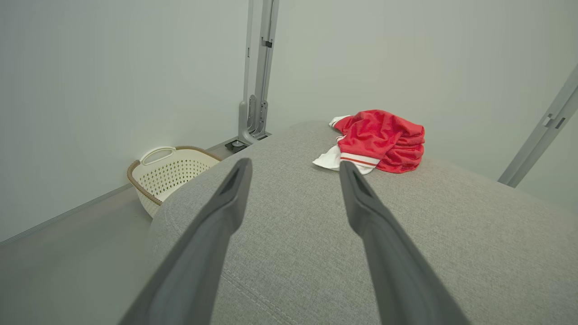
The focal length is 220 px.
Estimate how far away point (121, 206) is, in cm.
62.2
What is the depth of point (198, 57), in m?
0.67
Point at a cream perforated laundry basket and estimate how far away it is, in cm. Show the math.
Position in the image: (169, 174)
Edges: (137, 193), (194, 146)
Apparent span = sqrt((194 - 137)^2 + (193 - 146)^2) = 74 px
Actual span ≈ 22.7 cm
Depth = focal length * actual span / apparent span = 220 * 22.7 / 74 = 67.5 cm
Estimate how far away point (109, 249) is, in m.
0.51
